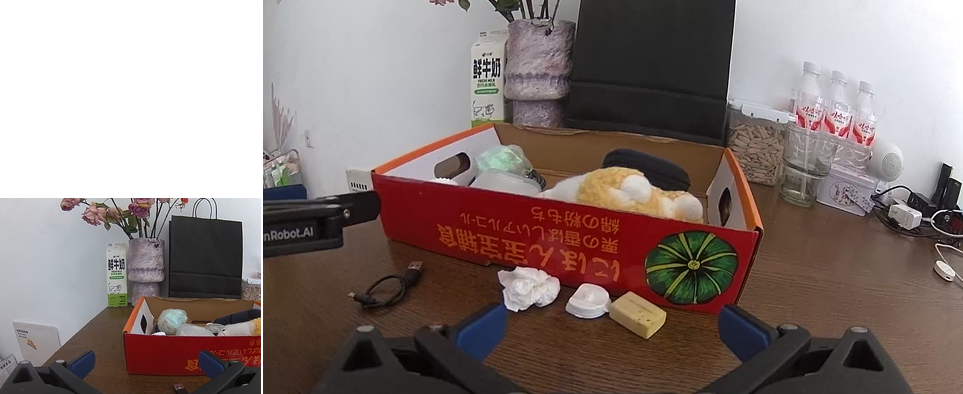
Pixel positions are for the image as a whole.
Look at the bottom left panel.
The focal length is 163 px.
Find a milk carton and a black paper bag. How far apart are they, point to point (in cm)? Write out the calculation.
Milk carton: pixel (117, 276), depth ≈ 54.5 cm
Black paper bag: pixel (205, 259), depth ≈ 48.3 cm
Gap in the image plane ≈ 29.5 cm
Depth gap = 54.5 − 48.3 = 6.2 cm
Straight-line distance = √(gap in the image plane² + depth gap²) = √(29.5² + 6.2²) = 30.1 cm
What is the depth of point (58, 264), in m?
0.66
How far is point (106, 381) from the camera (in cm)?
21.3
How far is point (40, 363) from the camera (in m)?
0.86
